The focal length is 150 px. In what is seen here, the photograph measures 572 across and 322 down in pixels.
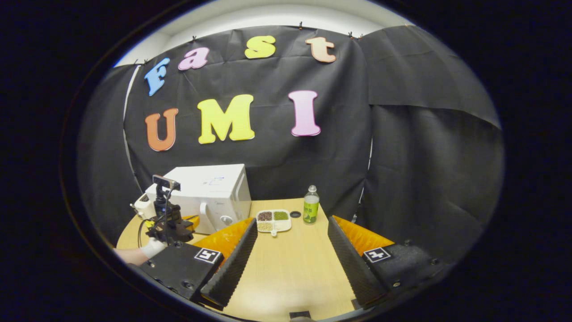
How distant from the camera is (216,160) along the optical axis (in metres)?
0.799

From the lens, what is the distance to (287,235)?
0.523m

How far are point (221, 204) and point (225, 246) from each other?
0.380 metres

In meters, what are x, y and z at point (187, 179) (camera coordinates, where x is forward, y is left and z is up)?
(0.515, 0.444, -0.072)

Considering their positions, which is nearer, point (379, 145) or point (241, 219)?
point (241, 219)

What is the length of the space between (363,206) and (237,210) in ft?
2.855

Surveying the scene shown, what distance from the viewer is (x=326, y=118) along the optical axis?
30.37 inches

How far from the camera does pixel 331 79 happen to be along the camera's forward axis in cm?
67.3

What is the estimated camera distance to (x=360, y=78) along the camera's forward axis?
0.652 meters

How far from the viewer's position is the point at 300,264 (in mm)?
373

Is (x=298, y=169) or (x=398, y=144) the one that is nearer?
(x=398, y=144)

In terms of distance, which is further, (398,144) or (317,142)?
(317,142)

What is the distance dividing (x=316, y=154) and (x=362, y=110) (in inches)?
17.05

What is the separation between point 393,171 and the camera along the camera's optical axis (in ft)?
2.073

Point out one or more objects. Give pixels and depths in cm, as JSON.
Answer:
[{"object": "green bottle", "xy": [311, 205], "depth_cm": 53.2}, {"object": "food tray", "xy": [273, 220], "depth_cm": 60.4}, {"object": "wooden table", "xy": [290, 273], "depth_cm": 34.0}]

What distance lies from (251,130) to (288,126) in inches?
8.56

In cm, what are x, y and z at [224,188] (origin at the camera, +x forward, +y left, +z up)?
(45.3, 22.0, -9.1)

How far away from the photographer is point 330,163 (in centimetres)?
86.1
